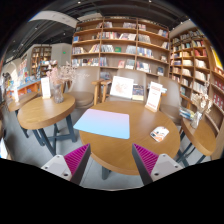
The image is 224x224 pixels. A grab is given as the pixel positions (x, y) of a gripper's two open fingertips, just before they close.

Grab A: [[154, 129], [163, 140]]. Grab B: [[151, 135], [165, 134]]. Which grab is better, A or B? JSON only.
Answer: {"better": "A", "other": "too_narrow"}

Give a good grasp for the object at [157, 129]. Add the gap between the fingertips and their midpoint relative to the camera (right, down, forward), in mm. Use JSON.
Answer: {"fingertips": [[152, 130], [160, 141]], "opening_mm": 83, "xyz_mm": [210, 115, 368]}

